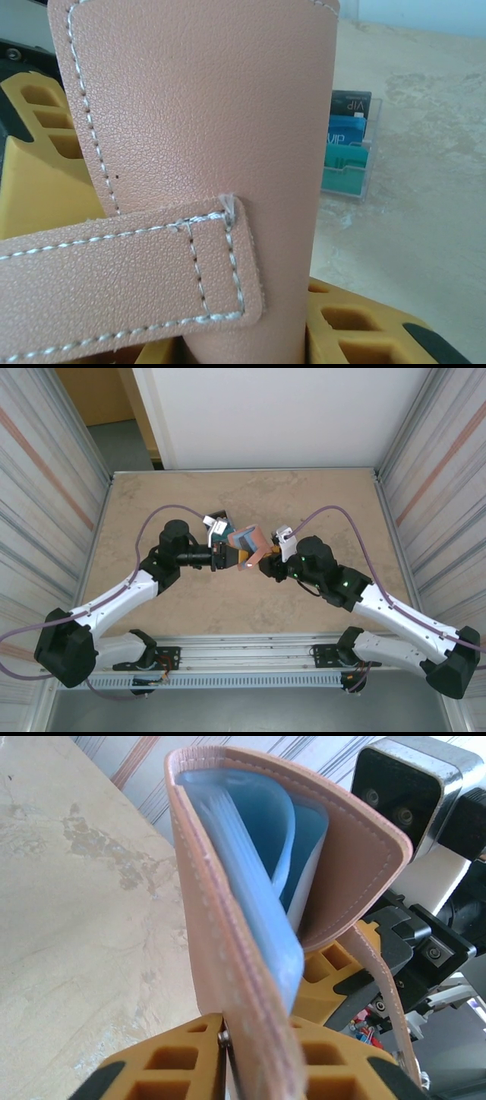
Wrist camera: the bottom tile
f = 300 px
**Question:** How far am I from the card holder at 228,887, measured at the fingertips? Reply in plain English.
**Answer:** approx 1.9 inches

